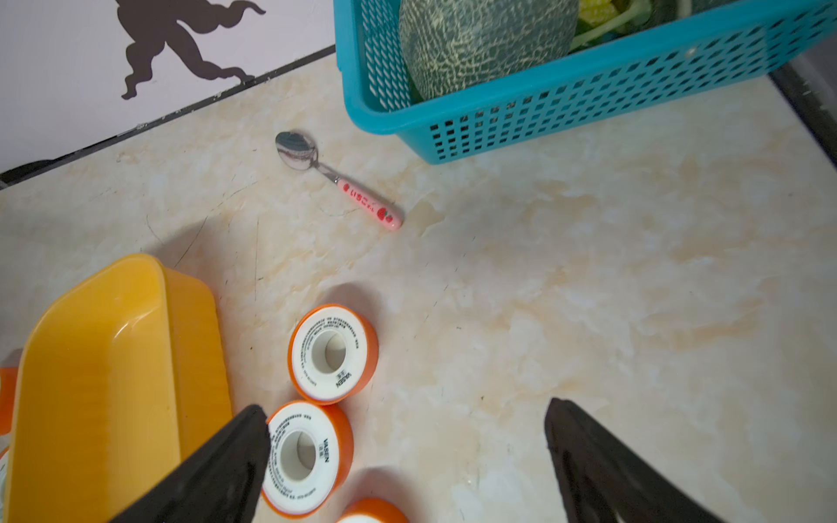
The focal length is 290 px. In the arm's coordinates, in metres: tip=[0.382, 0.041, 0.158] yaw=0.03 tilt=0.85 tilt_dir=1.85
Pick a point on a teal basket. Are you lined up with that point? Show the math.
Teal basket: at (542, 113)
Spot straight below the gripper: (460, 390)
Offset right in the picture ≈ 0.076 m
Offset up in the picture ≈ 0.182 m
Picture right, in the arm's axes = (cos(yaw), sin(yaw)) = (cos(0.03), sin(0.03)) = (1.000, 0.030)
Picture up, in the arm's axes = (-sin(yaw), cos(yaw)) = (-0.030, 1.000)
Move = offset right × picture right + offset up × picture up = 0.076 × (1.000, 0.030) + 0.182 × (-0.030, 1.000) = (0.071, 0.184) m
Goal = tip + move = (0.382, 0.041) + (0.071, 0.184) = (0.453, 0.225) m
Distance to move = √(0.071² + 0.184²) = 0.197 m
Lined up (within 0.02 m)? 0.197 ≥ 0.02, so no
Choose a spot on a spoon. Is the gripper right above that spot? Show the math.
Spoon: at (334, 179)
Spot straight below the gripper: (460, 390)
Offset right in the picture ≈ -0.120 m
Offset up in the picture ≈ 0.188 m
Picture right, in the arm's axes = (cos(yaw), sin(yaw)) = (cos(0.03), sin(0.03)) = (1.000, 0.030)
Picture up, in the arm's axes = (-sin(yaw), cos(yaw)) = (-0.030, 1.000)
Move = offset right × picture right + offset up × picture up = -0.120 × (1.000, 0.030) + 0.188 × (-0.030, 1.000) = (-0.126, 0.184) m
Goal = tip + move = (0.382, 0.041) + (-0.126, 0.184) = (0.256, 0.225) m
Distance to move = √((-0.126)² + 0.184²) = 0.223 m
Lined up (within 0.02 m)? 0.223 ≥ 0.02, so no
